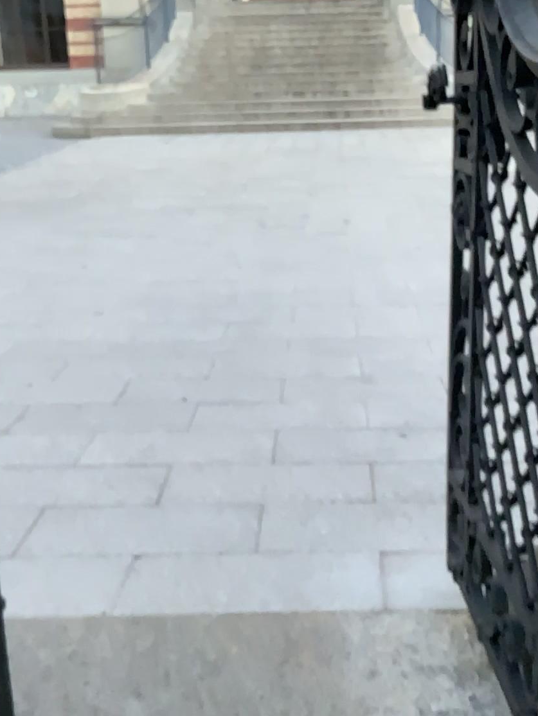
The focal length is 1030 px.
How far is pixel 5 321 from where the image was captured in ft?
15.7

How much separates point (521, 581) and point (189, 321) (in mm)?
3270

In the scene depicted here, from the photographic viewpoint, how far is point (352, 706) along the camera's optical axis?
1.83 metres

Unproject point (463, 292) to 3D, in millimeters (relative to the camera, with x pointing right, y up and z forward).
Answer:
(376, 126, 1992)

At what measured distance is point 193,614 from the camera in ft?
7.18

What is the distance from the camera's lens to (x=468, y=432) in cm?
202

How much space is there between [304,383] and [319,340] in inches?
22.4

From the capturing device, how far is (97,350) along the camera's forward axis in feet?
14.1

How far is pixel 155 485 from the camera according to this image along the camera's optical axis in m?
2.91

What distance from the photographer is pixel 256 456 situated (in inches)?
122

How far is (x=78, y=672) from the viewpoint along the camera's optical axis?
6.47 ft

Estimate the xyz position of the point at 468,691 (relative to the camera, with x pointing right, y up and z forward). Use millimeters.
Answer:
(365, -612, 1864)

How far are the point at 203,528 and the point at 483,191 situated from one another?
1212 millimetres

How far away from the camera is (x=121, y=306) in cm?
497

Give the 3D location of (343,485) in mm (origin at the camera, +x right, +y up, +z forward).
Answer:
(207, -356, 2874)
